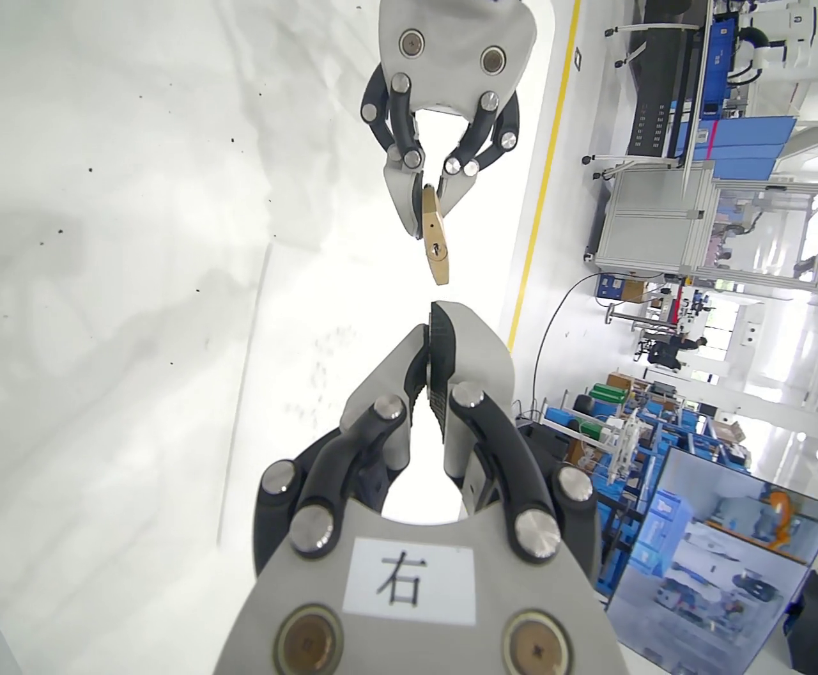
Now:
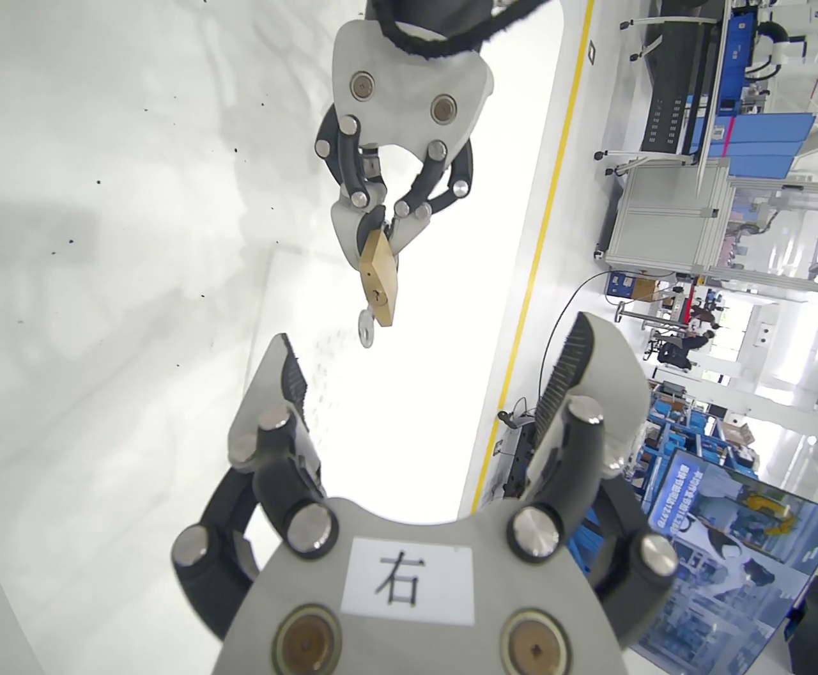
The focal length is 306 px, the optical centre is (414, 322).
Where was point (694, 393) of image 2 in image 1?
[684, 393]
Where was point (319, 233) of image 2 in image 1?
[318, 227]
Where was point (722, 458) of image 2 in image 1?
[714, 456]
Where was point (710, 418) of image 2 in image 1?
[701, 417]
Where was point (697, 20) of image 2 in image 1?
[680, 27]
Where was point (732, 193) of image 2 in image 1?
[717, 195]
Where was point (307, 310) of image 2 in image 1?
[306, 307]
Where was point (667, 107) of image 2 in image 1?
[652, 111]
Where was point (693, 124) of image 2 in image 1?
[678, 129]
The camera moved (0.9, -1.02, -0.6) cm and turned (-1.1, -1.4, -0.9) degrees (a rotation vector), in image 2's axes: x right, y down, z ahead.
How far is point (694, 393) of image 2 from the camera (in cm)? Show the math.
In image 1: (684, 393)
Lens distortion: too large to triangulate
Depth by eye ≈ 512.9 cm
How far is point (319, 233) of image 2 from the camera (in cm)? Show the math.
In image 1: (318, 227)
Lens distortion: small
With the camera's turn undone = (318, 227) rotated by (1.1, 1.4, 0.9) degrees = (327, 220)
Shift in y = 220 - 233 = -13 px
Pixels from centre = 220 - 322 = -102 px
Depth = (focal length × move down - pixels from centre × move ahead) / shift = (306 × (-1.02) - (-102) × (-0.6)) / (-13) = (-312.12 - 61.2) / (-13) = -373.32 / (-13) = 28.7 cm
